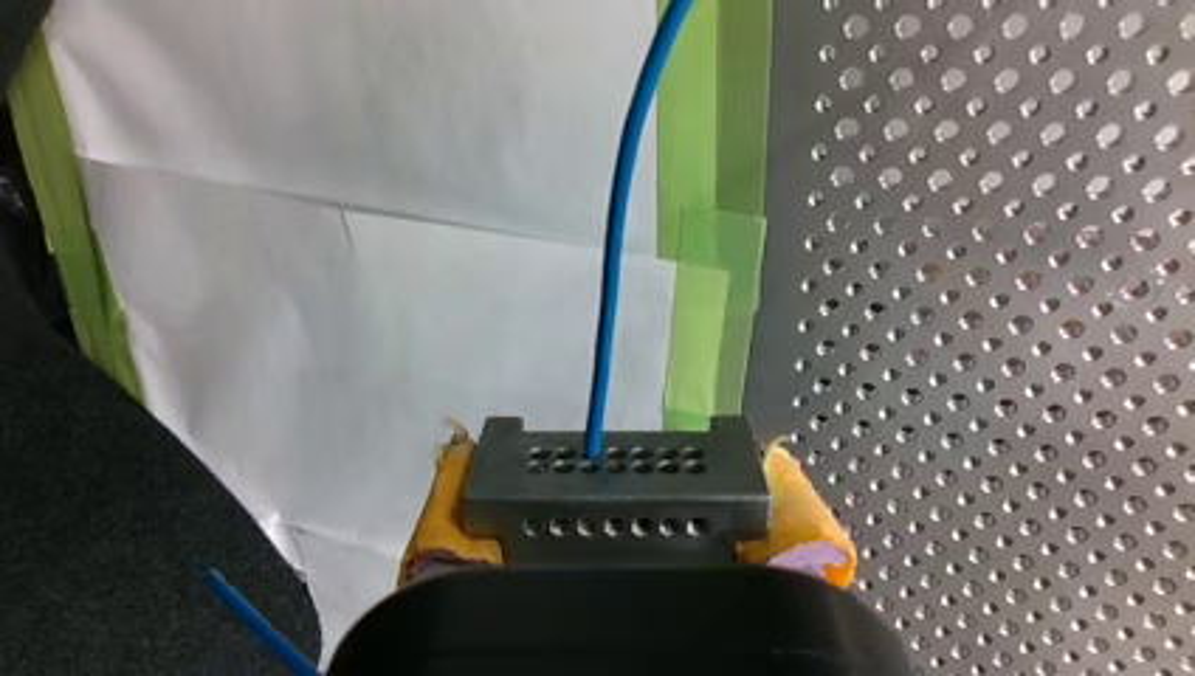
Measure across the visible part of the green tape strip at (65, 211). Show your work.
Real size ≈ 20.9 cm
Opposite edges: (24, 62), (113, 379)
Size in pixels = √((113 − 24)² + (379 − 62)²) = 329 px
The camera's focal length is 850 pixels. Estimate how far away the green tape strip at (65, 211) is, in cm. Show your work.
Depth = focal length × real size / size in pixels = 850 × 20.9 / 329 = 54.0 cm
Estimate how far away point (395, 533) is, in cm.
57.9
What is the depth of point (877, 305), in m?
0.392
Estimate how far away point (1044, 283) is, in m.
0.361
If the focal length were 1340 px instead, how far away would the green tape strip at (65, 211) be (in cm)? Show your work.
Depth = focal length × real size / size in pixels = 1340 × 20.9 / 329 = 85.1 cm
